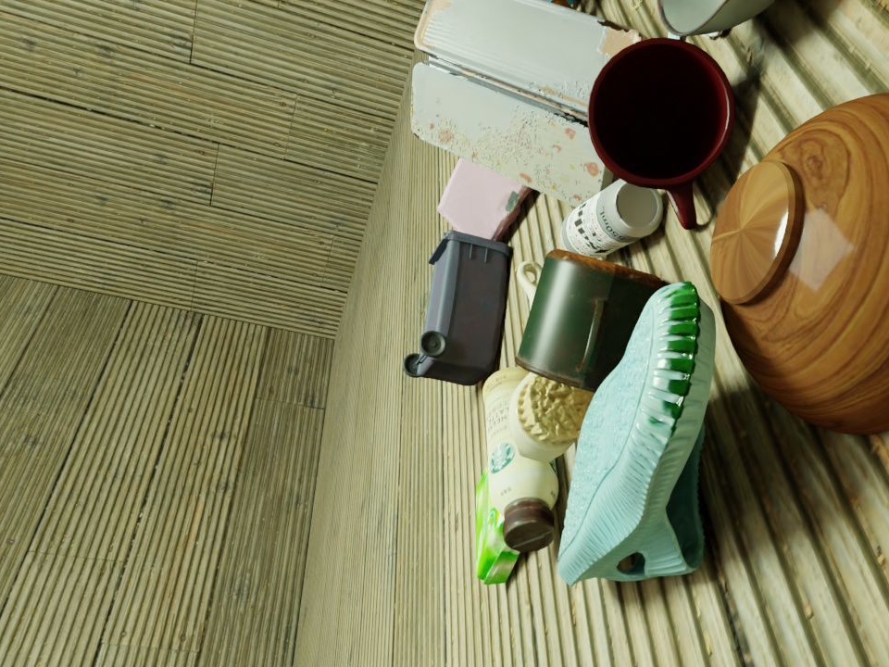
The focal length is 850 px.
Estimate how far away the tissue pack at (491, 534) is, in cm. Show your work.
Edges: (485, 472), (488, 584)
Actual span across the view ≈ 10.0 cm
Span in pixels = √((488 - 485)² + (584 - 472)²) = 112 px
Depth = focal length · actual span / span in pixels = 850 · 10.0 / 112 = 75.9 cm
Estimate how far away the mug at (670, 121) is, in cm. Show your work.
Edges: (682, 40), (683, 228)
Actual span across the view ≈ 12.0 cm
Span in pixels = √((683 - 682)² + (228 - 40)²) = 188 px
Depth = focal length · actual span / span in pixels = 850 · 12.0 / 188 = 54.3 cm
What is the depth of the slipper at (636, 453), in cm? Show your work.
Edges: (657, 289), (640, 580)
Actual span across the view ≈ 15.8 cm
Span in pixels = √((657 - 640)² + (580 - 289)²) = 291 px
Depth = focal length · actual span / span in pixels = 850 · 15.8 / 291 = 46.2 cm
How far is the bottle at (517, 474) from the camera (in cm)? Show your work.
Edges: (507, 367), (528, 553)
Actual span across the view ≈ 15.3 cm
Span in pixels = √((528 - 507)² + (553 - 367)²) = 187 px
Depth = focal length · actual span / span in pixels = 850 · 15.3 / 187 = 69.5 cm
